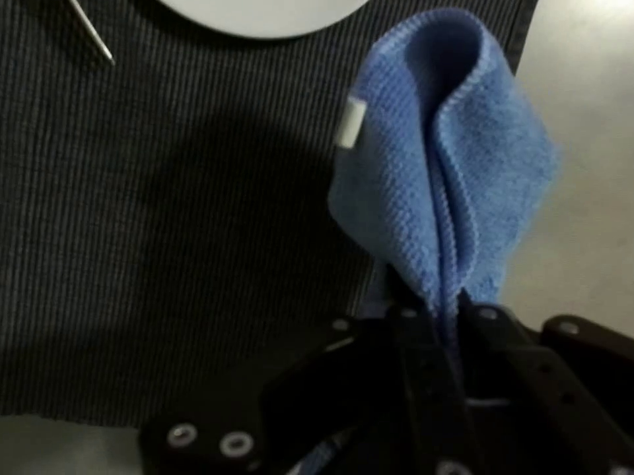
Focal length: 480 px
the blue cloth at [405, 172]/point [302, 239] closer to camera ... blue cloth at [405, 172]
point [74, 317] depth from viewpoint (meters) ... 0.235
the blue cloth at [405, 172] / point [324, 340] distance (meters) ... 0.054
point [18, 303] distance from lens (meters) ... 0.230
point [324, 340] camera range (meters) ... 0.113
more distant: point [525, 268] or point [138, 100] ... point [525, 268]
